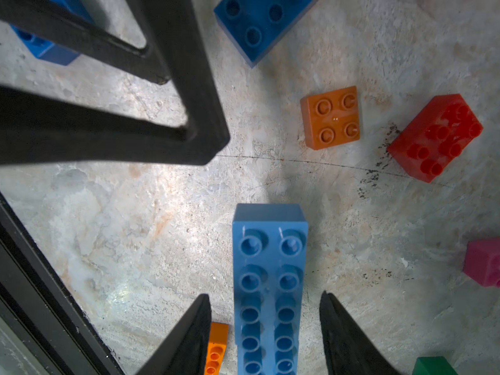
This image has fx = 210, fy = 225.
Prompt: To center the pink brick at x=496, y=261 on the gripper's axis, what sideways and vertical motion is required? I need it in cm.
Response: To line the gripper up with the pink brick at x=496, y=261 in its own frame, it should move 19.7 cm to the right and 4.3 cm down.

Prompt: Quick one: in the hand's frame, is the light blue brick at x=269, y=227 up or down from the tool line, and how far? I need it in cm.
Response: The up/down move of the end effector in its own frame that lines it up with the light blue brick at x=269, y=227 is 2.7 cm up.

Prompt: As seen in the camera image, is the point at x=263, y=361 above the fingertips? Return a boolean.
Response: False.

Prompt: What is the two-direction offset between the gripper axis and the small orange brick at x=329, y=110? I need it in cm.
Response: It's 4.1 cm to the right and 6.9 cm up.

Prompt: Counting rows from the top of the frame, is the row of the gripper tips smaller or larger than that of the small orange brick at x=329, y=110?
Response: The row number is larger for the gripper tips.

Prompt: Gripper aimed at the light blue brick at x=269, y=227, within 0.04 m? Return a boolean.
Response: true

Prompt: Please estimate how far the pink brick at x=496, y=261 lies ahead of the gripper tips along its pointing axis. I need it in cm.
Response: 7.0 cm along the approach axis.

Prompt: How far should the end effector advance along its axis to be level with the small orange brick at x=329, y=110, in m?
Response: About 0.070 m, forward only.

